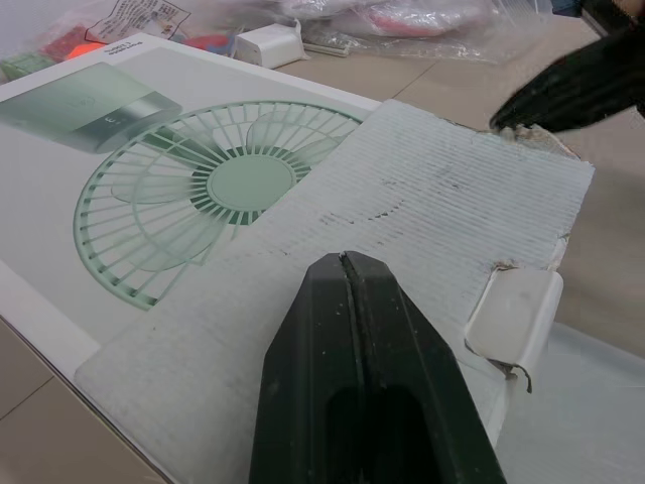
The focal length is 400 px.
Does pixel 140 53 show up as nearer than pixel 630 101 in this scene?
No

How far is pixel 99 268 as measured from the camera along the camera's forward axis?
0.110 meters

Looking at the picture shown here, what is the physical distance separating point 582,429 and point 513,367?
0.087 metres

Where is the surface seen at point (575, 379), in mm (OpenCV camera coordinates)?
(103, 56, 158)

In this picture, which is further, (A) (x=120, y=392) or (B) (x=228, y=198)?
(B) (x=228, y=198)

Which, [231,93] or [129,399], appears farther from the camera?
[231,93]

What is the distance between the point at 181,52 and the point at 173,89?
1.77 inches

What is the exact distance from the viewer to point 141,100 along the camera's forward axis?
6.82 inches

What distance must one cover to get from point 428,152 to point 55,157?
0.136 m

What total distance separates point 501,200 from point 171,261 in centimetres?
10.3

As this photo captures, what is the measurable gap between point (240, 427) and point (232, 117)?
125mm

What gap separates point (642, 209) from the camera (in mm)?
231

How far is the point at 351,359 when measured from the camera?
6.1 centimetres

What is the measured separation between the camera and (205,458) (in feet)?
0.243

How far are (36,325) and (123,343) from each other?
1.02 inches

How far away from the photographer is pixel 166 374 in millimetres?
84

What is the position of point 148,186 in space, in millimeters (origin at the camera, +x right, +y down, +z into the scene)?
(-59, -19, 134)

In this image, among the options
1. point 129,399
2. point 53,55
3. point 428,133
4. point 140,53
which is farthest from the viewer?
point 53,55

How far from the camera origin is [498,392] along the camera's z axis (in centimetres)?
8.3

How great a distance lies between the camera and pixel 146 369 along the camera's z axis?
0.280ft

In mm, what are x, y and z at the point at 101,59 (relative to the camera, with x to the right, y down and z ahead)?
(-115, -96, 205)

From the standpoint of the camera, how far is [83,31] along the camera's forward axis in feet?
1.245

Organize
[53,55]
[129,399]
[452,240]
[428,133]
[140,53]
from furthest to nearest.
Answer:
1. [53,55]
2. [140,53]
3. [428,133]
4. [452,240]
5. [129,399]
